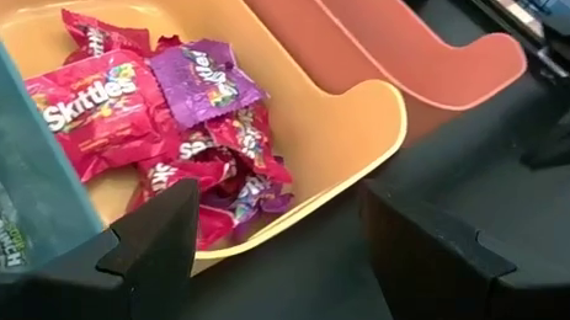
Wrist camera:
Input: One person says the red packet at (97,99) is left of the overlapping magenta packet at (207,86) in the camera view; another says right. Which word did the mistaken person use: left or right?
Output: Right
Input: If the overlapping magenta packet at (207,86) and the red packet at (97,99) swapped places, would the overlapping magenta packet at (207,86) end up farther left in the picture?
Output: Yes
